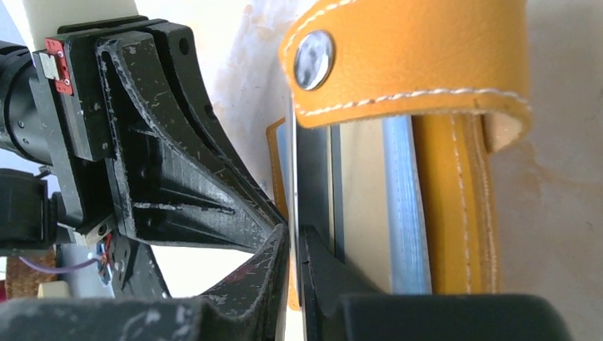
camera-to-spot at (181,32) distance: 168 millimeters.
the spot at (243,108) z distance from camera: 239 millimeters.
the spot at (250,274) distance from viewpoint: 91 millimeters.
closer to camera (the spot at (118,79) vs the spot at (225,292)): The spot at (225,292).
sensor-to-spot at (117,58) distance: 137 millimeters.
measured depth of the spot at (312,195): 137 millimeters.
d(the spot at (118,79), the spot at (181,32)): 38 millimeters.
